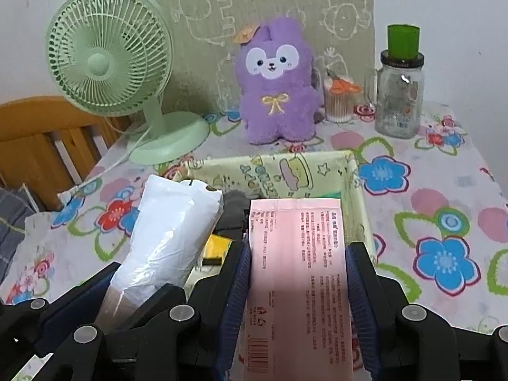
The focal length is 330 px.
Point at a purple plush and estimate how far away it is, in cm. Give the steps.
Location: (280, 102)
Opposite edges: (239, 84), (311, 77)
Span in the image = √((311 - 239)² + (84 - 77)²) = 72 px
True span ≈ 12.4 cm
Depth = focal length · true span / span in the image = 330 · 12.4 / 72 = 56.8 cm
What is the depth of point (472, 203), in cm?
39.6
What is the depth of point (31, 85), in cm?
63.6
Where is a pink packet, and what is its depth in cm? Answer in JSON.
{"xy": [298, 371], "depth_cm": 9.7}
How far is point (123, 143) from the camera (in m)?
0.619
